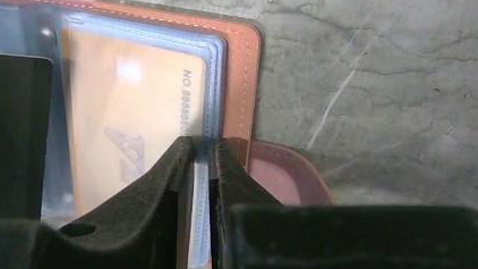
<question>Sideways distance, fingertips to the gold-yellow credit card at (x=134, y=94)?</question>
<answer>2.6 centimeters left or so.</answer>
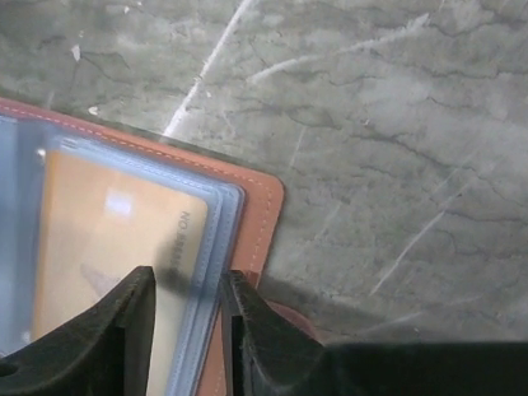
<question>Sideways distance, fingertips to the card at (x=111, y=222)?</question>
<answer>2.6 centimeters left or so.</answer>
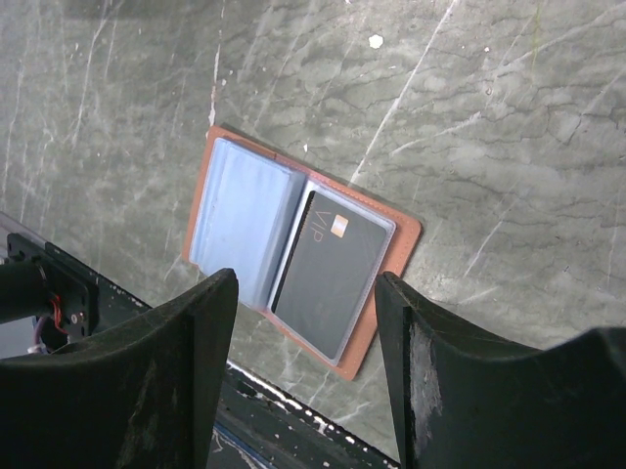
<question>Sideways distance, fingertips to the black credit card at (x=335, y=254)?</question>
<answer>1.2 centimeters right or so.</answer>
